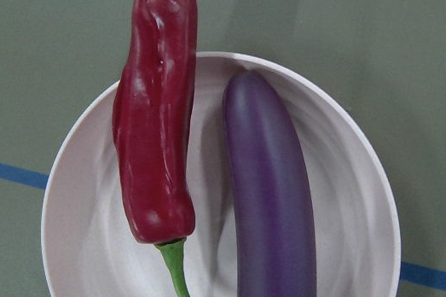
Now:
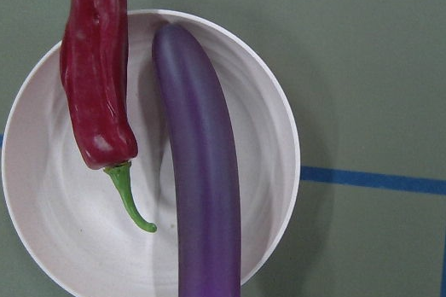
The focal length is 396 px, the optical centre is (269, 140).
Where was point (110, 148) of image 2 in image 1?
[163, 224]
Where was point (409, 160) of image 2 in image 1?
out of view
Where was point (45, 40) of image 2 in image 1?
[102, 73]
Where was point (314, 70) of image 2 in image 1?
[422, 139]
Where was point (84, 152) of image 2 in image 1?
[133, 225]
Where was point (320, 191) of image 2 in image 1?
[414, 296]
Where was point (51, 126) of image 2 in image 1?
[100, 175]
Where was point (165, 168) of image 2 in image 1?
[226, 241]
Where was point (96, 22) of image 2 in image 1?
[159, 70]
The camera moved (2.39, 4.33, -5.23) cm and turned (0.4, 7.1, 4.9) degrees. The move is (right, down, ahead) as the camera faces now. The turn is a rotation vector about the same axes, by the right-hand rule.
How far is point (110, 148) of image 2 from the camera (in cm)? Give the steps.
In image 1: (163, 224)
Lens distortion: small
Without the rotation = (163, 224) rotated by (-0.4, -7.1, -4.9) degrees = (116, 242)
Shift in y = 242 - 148 = 94 px
Pixels from centre = 242 - 140 = 102 px
Depth = (focal length * move down - pixels from centre * move ahead) / shift = (396 * 4.33 - 102 * (-5.23)) / 94 = (1714.68 - (-533.46)) / 94 = 2248.14 / 94 = 23.9 cm
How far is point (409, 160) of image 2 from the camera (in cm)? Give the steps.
In image 1: out of view, so can't triangulate
Depth by eye ≈ 26.5 cm
